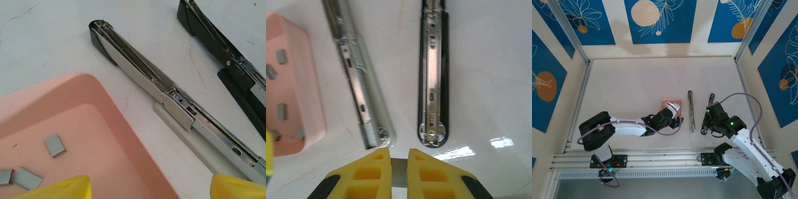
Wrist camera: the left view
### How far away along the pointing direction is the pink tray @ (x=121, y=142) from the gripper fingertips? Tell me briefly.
Roughly 85 millimetres ahead of the tips.

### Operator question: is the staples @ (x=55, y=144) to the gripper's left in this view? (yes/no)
yes

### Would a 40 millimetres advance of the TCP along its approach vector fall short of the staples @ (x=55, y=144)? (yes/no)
yes

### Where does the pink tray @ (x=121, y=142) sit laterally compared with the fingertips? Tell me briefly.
Close to 28 millimetres to the left.

